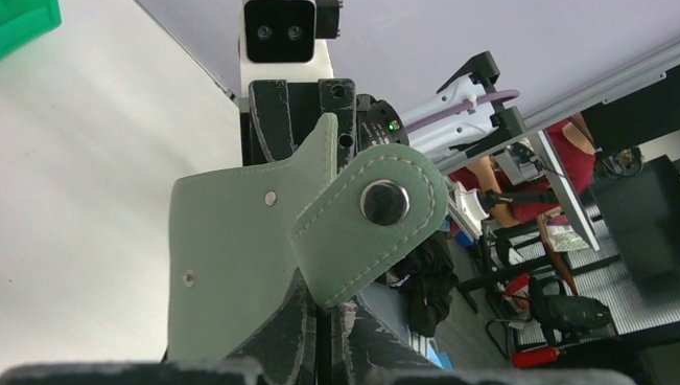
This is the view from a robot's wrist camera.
How far from the camera would you say the spot at pixel 384,297 is?
Answer: 94.7 centimetres
Who's closer to the camera, the spot at pixel 101,0 or the spot at pixel 486,267?
Answer: the spot at pixel 101,0
I'm trying to figure out how much farther back the spot at pixel 528,366 is than the spot at pixel 65,339. Any idea?
Answer: 355.4 centimetres
What's the straight distance from the spot at pixel 528,366 over to the spot at pixel 633,352?
Answer: 86.6 centimetres
Range to the spot at pixel 633,352?
Answer: 380.7 centimetres
Estimate depth: the spot at pixel 153,112.
Answer: 64.0 centimetres
